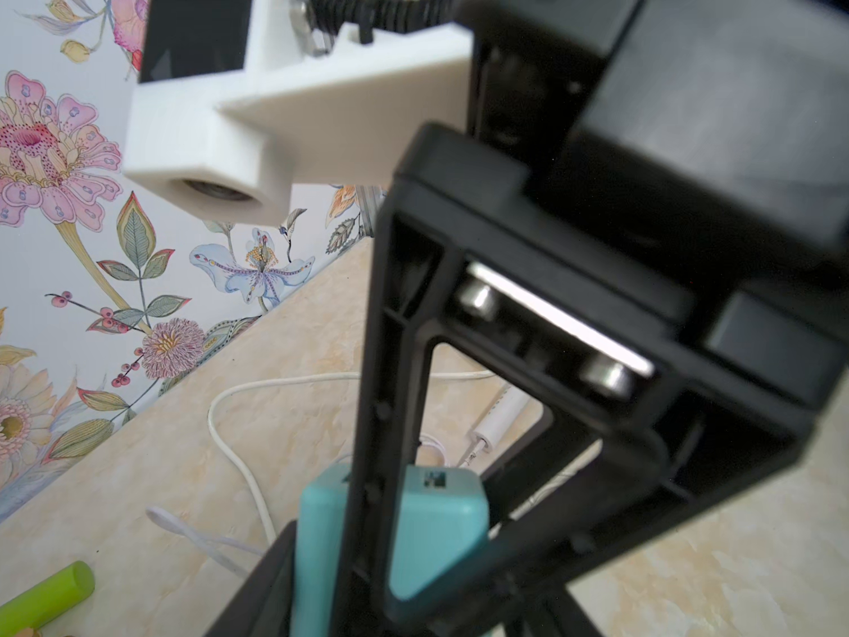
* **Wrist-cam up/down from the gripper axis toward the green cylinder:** down
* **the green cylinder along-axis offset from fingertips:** 118 mm
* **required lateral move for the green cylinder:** left
